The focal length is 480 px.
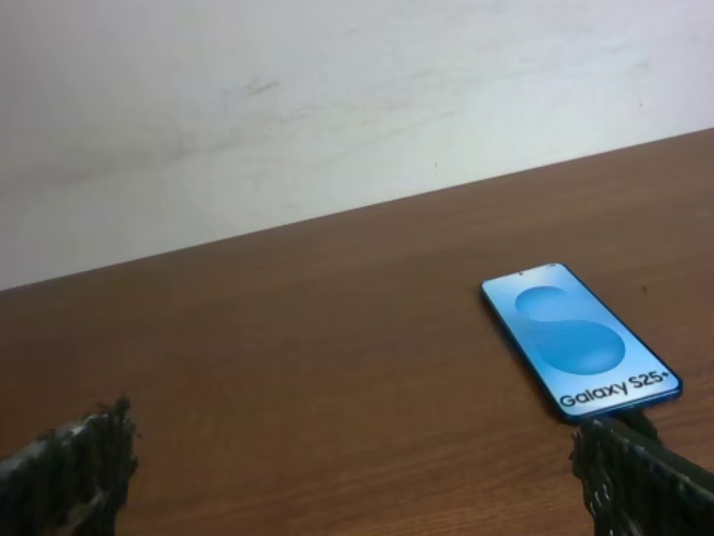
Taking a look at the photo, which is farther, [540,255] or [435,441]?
[540,255]

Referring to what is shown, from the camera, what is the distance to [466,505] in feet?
0.849

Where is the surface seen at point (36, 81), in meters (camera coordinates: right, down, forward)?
(-0.354, -0.206, 0.533)

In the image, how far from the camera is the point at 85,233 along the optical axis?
62.6 cm

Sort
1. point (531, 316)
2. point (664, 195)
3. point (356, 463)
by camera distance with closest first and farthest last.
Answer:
point (356, 463) → point (531, 316) → point (664, 195)

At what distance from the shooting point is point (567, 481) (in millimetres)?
257

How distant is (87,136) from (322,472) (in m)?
0.488

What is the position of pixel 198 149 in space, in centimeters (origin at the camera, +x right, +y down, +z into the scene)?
(-19.0, -14.2, 58.3)

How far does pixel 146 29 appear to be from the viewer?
515 millimetres

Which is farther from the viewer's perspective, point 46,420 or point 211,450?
point 46,420

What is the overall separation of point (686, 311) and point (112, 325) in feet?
1.724

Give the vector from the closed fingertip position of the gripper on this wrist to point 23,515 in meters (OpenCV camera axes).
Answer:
(-0.047, 0.001, -0.028)

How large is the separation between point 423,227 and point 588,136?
0.258 metres

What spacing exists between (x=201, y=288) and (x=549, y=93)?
47.0cm

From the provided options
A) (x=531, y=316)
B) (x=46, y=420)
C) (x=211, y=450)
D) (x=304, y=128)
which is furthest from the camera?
(x=304, y=128)

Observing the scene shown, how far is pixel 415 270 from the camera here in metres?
0.475

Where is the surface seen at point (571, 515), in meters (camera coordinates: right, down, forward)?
(0.109, 0.126, 0.241)

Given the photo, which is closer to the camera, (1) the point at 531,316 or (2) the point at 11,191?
(1) the point at 531,316

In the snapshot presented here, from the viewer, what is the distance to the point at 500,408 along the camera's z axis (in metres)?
0.308

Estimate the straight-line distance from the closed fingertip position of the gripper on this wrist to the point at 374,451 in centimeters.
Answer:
22.2

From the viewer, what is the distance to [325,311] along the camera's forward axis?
447 mm

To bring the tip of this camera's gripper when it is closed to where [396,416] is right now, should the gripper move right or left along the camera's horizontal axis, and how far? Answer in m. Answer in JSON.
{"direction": "right", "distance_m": 0.026}

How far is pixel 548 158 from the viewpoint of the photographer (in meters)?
0.621

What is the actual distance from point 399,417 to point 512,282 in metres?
0.161

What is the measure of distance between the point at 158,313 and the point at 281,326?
15.8 cm

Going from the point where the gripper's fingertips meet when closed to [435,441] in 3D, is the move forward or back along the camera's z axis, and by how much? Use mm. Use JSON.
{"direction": "forward", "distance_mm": 202}

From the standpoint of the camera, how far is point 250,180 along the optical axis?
608mm
